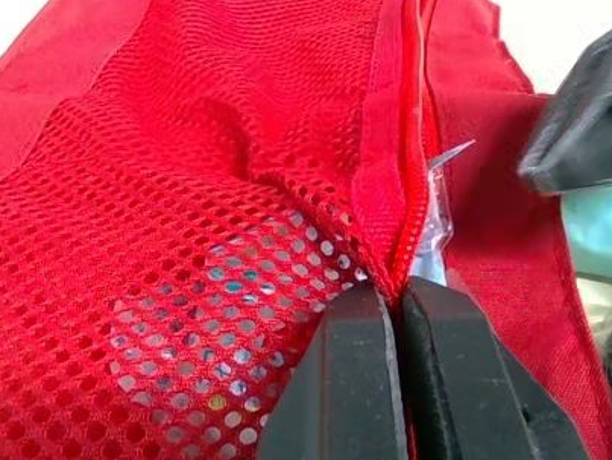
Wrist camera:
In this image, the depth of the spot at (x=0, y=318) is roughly 10.1 cm.
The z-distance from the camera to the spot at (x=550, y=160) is 10.7 cm.
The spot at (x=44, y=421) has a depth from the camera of 8.9 cm.
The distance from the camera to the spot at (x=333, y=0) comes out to 17.8 cm.
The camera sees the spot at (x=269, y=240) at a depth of 10.9 cm.
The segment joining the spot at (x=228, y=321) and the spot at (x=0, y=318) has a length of 3.8 cm.
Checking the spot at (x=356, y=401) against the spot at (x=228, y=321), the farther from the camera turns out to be the spot at (x=228, y=321).
